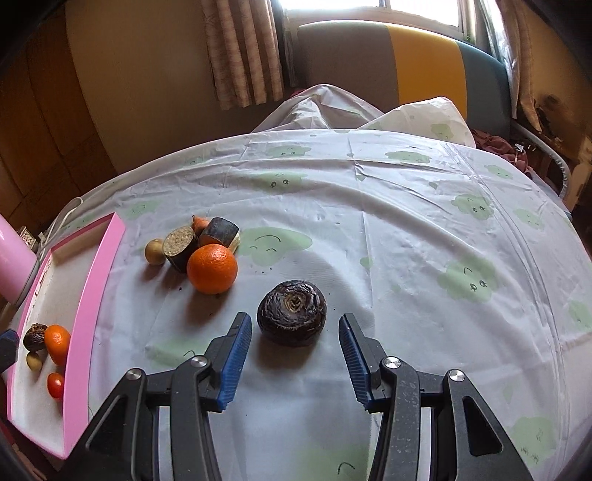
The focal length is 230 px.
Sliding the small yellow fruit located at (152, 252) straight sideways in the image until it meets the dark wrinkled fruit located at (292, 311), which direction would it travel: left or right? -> right
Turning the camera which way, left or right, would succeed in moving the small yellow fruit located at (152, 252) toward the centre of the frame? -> left
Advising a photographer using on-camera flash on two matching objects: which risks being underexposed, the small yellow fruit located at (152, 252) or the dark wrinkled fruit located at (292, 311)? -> the small yellow fruit
